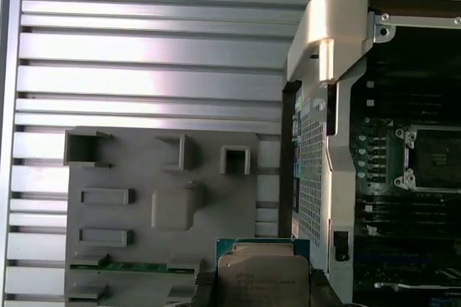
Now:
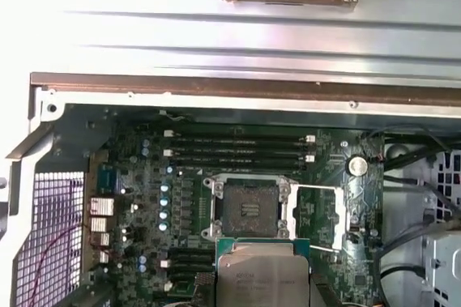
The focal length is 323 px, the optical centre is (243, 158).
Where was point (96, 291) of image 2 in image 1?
hidden
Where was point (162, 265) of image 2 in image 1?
[366, 209]
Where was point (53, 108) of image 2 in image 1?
[384, 32]
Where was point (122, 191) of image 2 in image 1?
hidden
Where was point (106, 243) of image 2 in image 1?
hidden
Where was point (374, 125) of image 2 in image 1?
out of view
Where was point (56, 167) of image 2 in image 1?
hidden
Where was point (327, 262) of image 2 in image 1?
out of view
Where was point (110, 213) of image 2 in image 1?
hidden
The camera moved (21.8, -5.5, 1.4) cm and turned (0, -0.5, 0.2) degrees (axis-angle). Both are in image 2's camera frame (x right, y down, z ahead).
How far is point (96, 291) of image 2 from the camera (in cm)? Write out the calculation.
In image 1: hidden, so can't triangulate
Depth by eye ≈ 32.2 cm
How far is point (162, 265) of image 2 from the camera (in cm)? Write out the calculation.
In image 1: (366, 209)
Lens distortion: small
Corrected for the turn = (366, 209) rotated by (0, 0.5, -0.2) degrees = (369, 209)
Parallax in x = 369 - 162 = 207 px
Pixels from centre = 369 - 243 = 126 px
Depth = (focal length · move right - pixels from centre · move ahead) / parallax = (323 · 21.8 - 126 · 1.4) / 207 = (7041.4 - 176.4) / 207 = 6865 / 207 = 33.2 cm
